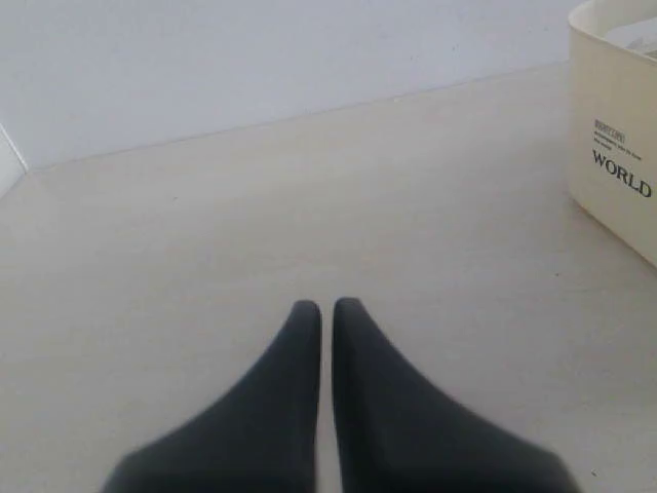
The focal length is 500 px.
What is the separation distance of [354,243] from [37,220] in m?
0.316

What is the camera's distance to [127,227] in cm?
44.1

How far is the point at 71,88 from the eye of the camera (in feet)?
1.682

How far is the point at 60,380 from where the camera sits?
12.36 inches

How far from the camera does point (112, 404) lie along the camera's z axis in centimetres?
29.2

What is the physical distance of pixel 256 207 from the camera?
42.8cm

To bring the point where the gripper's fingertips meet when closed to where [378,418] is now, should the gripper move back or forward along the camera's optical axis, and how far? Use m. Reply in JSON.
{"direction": "back", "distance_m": 0.052}

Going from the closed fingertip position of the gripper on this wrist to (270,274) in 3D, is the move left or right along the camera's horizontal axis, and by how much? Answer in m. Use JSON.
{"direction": "left", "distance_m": 0.041}

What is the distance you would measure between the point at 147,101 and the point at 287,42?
15.8 cm

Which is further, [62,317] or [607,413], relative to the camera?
[62,317]

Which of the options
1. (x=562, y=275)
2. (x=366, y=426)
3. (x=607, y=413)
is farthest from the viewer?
(x=562, y=275)

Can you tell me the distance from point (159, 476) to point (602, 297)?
0.292 metres

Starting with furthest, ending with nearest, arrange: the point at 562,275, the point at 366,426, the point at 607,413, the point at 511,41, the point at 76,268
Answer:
the point at 511,41, the point at 76,268, the point at 562,275, the point at 607,413, the point at 366,426

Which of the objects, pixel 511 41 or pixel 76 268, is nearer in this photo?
pixel 76 268

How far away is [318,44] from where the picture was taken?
50.1 cm

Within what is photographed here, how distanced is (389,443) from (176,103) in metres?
0.518

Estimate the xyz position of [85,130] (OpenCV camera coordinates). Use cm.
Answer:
(-25.6, -9.8, 54.1)

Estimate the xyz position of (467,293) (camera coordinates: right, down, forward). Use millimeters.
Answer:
(86, 42, 307)

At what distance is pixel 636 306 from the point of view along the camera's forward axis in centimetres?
27.7

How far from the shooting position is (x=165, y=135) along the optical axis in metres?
0.548

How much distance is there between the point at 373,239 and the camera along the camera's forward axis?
1.196ft

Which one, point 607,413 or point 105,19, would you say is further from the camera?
point 105,19

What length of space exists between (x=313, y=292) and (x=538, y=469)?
0.282 m

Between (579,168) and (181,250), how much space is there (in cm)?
29.2

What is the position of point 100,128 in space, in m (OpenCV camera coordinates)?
(-0.240, -0.100, 0.540)

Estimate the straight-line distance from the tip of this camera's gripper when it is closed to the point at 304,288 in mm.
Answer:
219

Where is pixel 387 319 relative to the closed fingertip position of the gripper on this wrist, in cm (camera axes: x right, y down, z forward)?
(3.5, 2.6, 18.2)
